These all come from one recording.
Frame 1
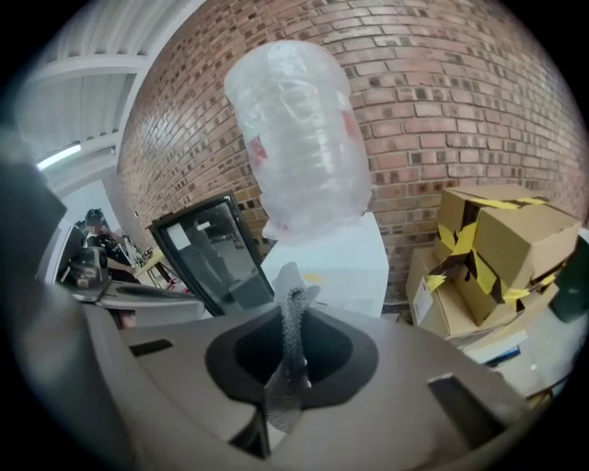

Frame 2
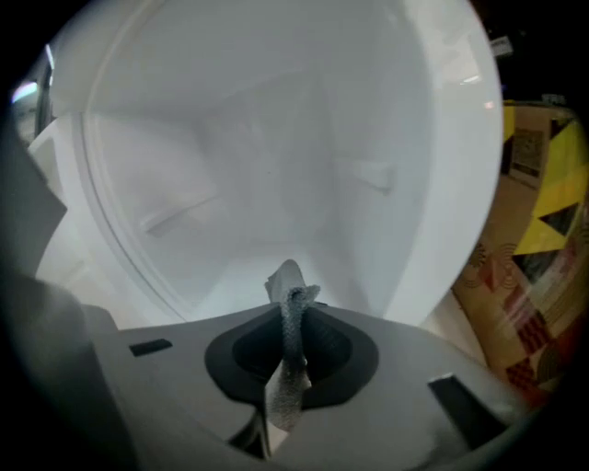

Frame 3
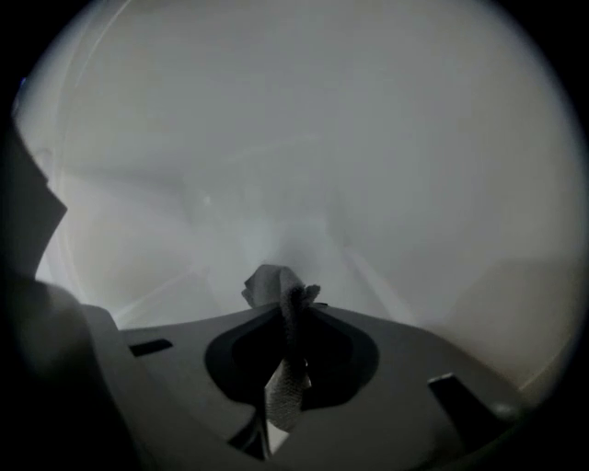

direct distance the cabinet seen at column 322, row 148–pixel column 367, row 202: 0.078 meters
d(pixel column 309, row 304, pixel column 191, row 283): 0.187 meters
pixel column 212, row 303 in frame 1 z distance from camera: 0.594 meters
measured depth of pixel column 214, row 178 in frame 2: 0.199 meters
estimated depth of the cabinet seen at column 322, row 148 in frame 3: 0.138 meters
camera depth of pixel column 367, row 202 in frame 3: 0.143 meters
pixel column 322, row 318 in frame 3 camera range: 0.077 meters
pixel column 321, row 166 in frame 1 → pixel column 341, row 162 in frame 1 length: 0.041 meters
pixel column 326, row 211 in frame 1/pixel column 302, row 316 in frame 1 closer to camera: pixel column 302, row 316 in frame 1
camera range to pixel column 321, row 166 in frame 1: 0.229 meters
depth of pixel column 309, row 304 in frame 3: 0.097 meters
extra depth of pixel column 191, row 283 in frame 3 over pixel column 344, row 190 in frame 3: 0.032 meters
